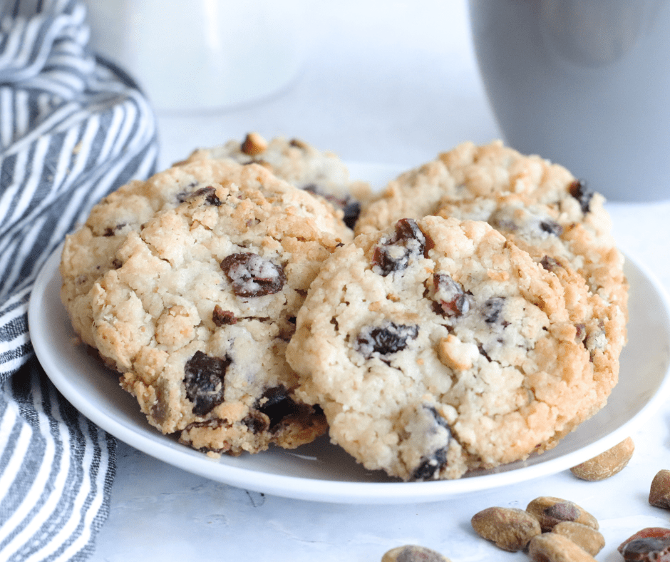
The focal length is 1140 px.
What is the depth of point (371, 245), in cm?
28.1
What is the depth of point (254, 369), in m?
0.268
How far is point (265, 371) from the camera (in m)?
0.269
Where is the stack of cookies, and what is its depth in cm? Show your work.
Location: (356, 313)
Opposite edges: (65, 287), (625, 322)
Apparent size = sqrt((625 - 65)^2 + (322 - 287)^2) = 561 px
Physical size: about 13.5 cm
Distance = focal length * physical size / apparent size = 1140 * 13.5 / 561 = 27.4 cm
